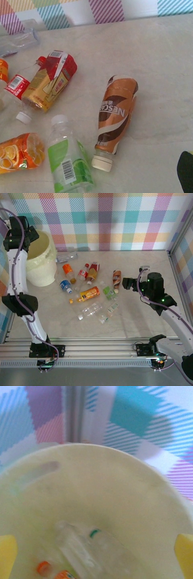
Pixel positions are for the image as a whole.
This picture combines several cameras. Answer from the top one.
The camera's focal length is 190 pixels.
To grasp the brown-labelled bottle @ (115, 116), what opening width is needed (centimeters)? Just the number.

5.0

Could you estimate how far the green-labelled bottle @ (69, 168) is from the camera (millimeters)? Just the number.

287

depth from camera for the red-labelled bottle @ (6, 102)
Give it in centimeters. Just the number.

45.3

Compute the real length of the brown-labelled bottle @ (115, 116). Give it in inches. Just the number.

6.3

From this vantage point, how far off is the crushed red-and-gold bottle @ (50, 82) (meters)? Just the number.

0.414

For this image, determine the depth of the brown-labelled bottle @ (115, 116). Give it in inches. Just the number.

12.5

